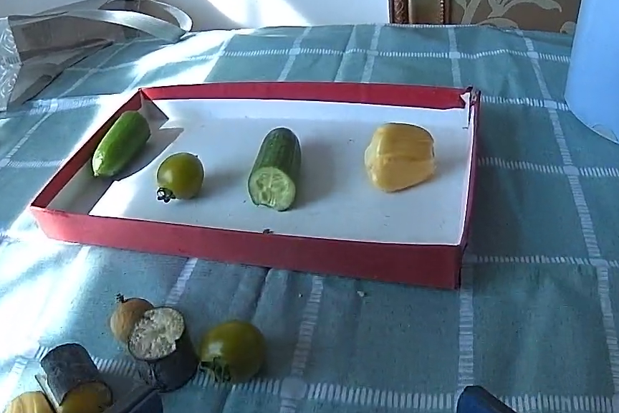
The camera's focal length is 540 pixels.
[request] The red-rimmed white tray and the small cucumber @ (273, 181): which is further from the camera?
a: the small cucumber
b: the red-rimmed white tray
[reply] a
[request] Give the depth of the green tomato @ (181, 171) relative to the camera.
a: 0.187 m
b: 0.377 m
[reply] b
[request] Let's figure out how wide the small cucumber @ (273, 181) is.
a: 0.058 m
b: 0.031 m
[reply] b
